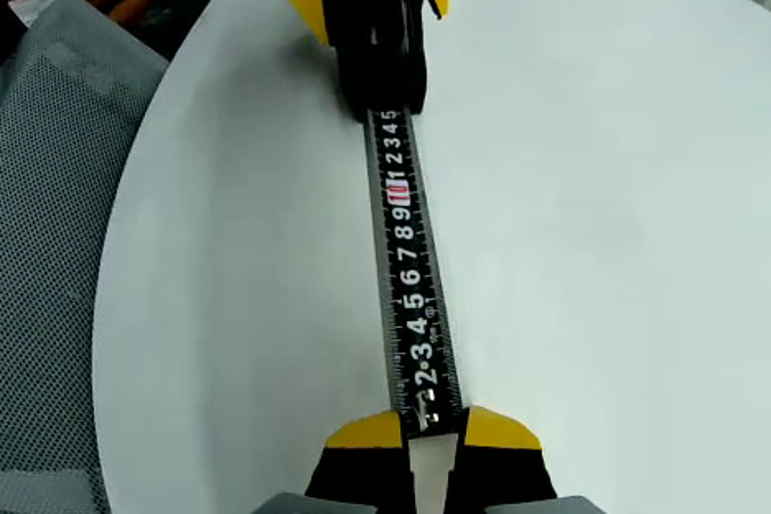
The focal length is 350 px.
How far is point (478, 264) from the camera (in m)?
0.151
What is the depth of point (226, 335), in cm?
13.5
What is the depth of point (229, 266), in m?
0.148
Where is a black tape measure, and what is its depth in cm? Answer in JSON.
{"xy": [420, 363], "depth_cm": 11.9}
